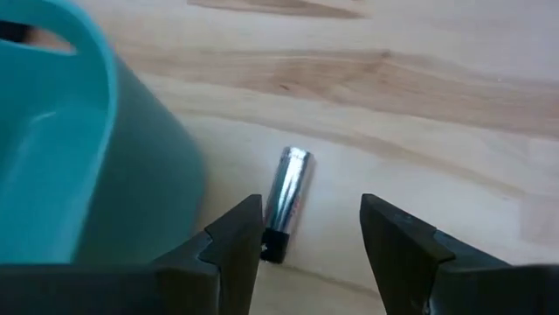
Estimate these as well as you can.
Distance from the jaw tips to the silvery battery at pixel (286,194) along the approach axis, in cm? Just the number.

1.7

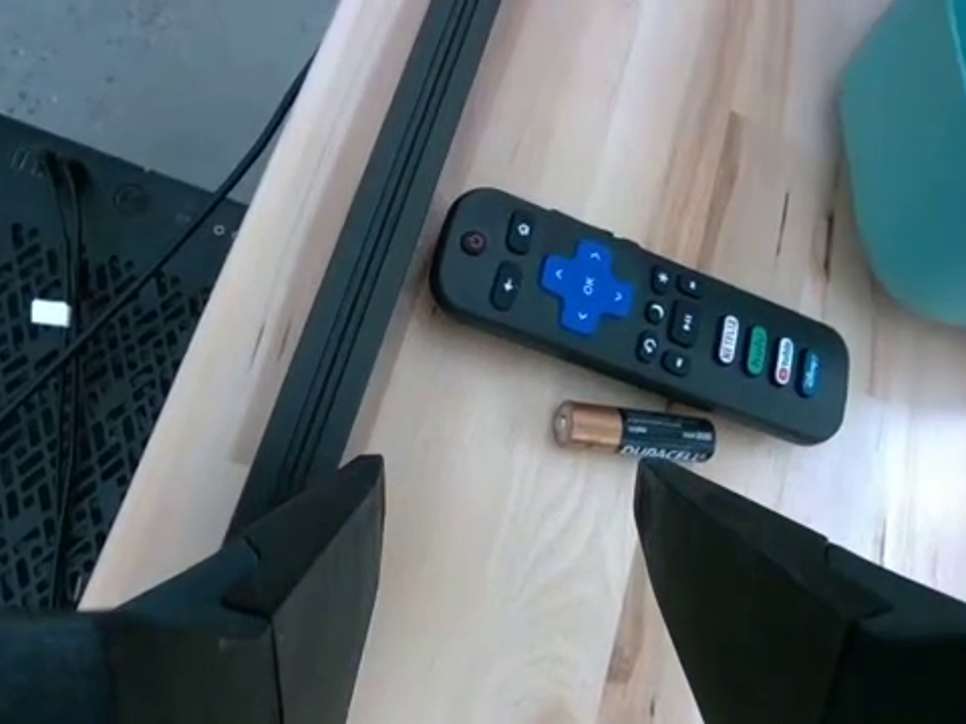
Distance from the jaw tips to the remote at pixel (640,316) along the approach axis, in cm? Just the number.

8.7

